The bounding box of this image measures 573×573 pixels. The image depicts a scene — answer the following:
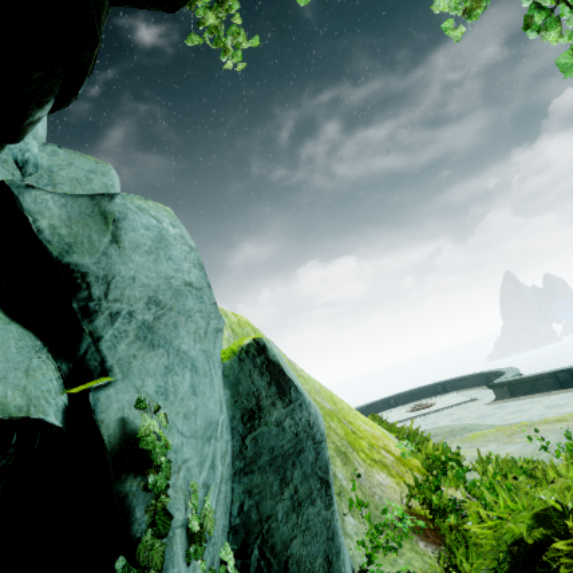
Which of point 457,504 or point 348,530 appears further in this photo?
point 457,504

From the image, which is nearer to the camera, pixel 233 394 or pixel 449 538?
pixel 233 394

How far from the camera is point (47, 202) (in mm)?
3606

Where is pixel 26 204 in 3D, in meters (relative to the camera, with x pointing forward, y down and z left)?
(3.45, -0.68, 2.16)

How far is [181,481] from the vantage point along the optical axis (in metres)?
3.28

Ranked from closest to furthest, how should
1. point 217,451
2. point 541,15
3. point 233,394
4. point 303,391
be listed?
point 541,15, point 217,451, point 233,394, point 303,391

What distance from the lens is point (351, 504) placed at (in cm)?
498

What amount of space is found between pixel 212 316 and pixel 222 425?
1.13m

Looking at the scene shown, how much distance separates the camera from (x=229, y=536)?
3.98m

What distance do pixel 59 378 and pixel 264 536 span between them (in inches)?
94.0

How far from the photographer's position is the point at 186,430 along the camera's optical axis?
3582 mm

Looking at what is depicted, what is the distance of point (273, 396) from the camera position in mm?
4715

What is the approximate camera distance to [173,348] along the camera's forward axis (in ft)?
12.6

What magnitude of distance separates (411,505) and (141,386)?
4391mm

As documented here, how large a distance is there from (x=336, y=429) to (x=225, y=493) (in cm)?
342

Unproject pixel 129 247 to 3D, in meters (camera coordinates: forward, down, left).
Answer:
(3.85, -0.36, 1.44)

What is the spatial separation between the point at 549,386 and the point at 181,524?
22.2 meters

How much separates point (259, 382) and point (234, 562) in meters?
1.63

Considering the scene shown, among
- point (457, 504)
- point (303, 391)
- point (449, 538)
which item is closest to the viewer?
point (303, 391)

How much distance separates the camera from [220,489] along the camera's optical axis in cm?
374

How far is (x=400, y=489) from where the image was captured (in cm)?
638

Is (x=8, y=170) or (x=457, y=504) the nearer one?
(x=8, y=170)

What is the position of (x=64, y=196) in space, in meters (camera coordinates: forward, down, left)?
(3.76, -0.82, 2.00)
